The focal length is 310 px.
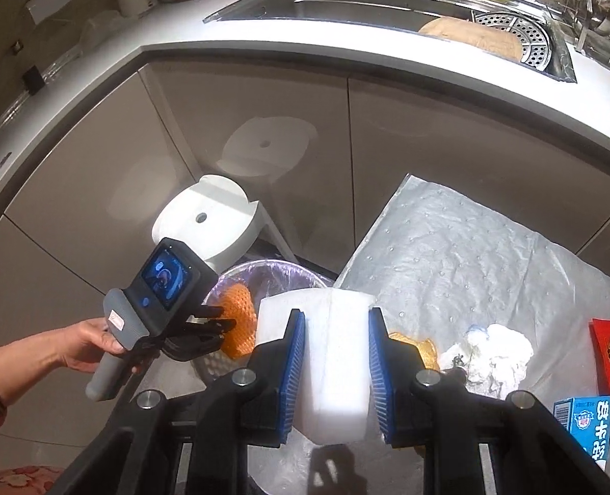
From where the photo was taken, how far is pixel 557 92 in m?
0.265

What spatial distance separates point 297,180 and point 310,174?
5.7 centimetres

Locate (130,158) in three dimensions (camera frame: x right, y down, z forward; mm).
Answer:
(-451, -222, 692)

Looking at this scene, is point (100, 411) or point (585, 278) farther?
point (100, 411)

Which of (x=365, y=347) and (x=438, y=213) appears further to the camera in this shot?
(x=438, y=213)

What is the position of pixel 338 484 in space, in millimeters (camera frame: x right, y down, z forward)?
(26, 232, 243)

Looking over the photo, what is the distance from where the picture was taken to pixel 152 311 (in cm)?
29.5

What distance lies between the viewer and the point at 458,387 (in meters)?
0.070

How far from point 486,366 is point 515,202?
27.5cm

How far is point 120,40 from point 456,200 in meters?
0.947

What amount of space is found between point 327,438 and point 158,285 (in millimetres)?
263

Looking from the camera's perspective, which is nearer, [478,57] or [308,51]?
[478,57]

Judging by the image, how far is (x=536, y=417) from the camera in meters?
0.053

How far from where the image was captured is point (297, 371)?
0.099 metres

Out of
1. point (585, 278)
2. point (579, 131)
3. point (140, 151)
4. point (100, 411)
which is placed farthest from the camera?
point (100, 411)

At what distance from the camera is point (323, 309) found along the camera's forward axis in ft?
0.390

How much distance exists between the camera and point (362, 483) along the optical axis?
0.785 ft

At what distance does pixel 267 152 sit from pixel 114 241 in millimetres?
485

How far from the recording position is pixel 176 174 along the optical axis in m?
0.862

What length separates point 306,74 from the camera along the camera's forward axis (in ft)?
1.429

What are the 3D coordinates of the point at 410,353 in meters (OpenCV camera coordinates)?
(0.033, 0.033, 0.091)

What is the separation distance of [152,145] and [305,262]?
64.4 centimetres

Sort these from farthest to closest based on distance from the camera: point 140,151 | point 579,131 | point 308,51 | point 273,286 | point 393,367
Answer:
point 140,151 > point 273,286 > point 308,51 > point 579,131 > point 393,367
